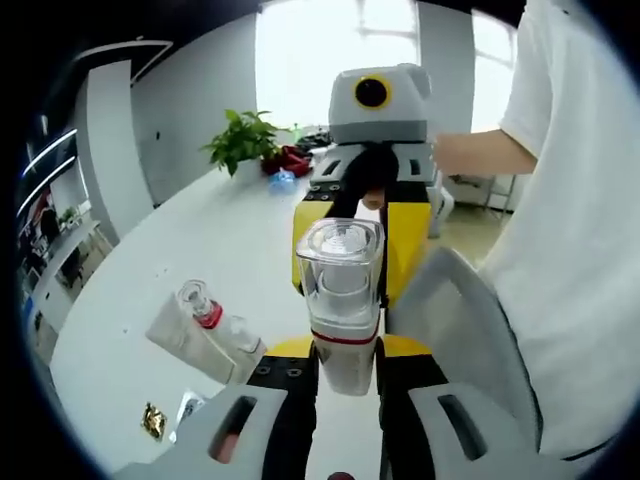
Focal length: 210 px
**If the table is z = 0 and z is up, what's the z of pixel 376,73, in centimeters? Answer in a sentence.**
Pixel 376,73 is 34.7 centimetres above the table.

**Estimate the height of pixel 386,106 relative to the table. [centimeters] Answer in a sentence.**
Relative to the table, the height of pixel 386,106 is 32.1 centimetres.

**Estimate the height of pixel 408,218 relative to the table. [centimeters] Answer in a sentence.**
Measured up from the table, pixel 408,218 is at 27.3 centimetres.

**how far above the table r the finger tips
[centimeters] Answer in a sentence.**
The tool tip's height over the table is 20.3 centimetres.

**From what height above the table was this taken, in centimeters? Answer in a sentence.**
The camera is 32.0 centimetres above the table.

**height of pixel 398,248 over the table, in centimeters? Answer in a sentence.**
Pixel 398,248 is 26.7 centimetres above the table.

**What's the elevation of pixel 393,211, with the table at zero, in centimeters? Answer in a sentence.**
Relative to the table, the height of pixel 393,211 is 27.4 centimetres.

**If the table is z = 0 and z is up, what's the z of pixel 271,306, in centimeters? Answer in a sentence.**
Measured up from the table, pixel 271,306 is at 0.0 centimetres.

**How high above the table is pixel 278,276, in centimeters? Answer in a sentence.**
Pixel 278,276 is 0.0 centimetres above the table.

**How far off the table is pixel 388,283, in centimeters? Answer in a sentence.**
Measured up from the table, pixel 388,283 is at 26.0 centimetres.

